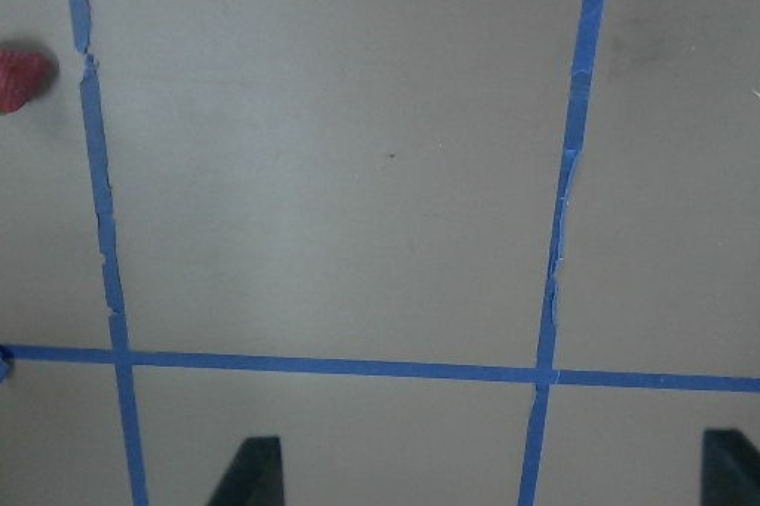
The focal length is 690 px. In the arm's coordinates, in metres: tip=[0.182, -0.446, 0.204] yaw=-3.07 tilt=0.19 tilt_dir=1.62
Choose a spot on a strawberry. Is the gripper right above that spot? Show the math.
Strawberry: at (3, 79)
Spot straight below the gripper: (463, 195)
Error right in the image: about -0.214 m
Error up in the image: about 0.068 m
Image right, in the arm's axes = (cos(yaw), sin(yaw)) = (cos(-3.07), sin(-3.07)) = (-0.997, -0.072)
Image up, in the arm's axes = (-sin(yaw), cos(yaw)) = (0.072, -0.997)
Move = error right * image right + error up * image up = -0.214 * (-0.997, -0.072) + 0.068 * (0.072, -0.997) = (0.218, -0.052) m
New position = tip + move = (0.182, -0.446) + (0.218, -0.052) = (0.400, -0.498) m
Distance to move = sqrt(0.218^2 + (-0.052)^2) = 0.224 m
Lined up (within 0.02 m)? 0.224 >= 0.02, so no
